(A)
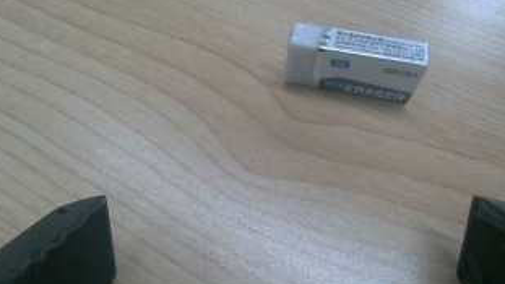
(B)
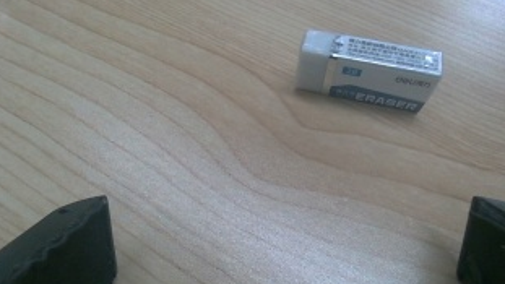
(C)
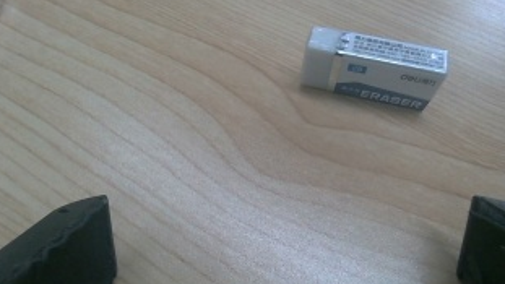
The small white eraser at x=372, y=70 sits 4in from the camera.
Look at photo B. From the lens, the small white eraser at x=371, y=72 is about 4in away.
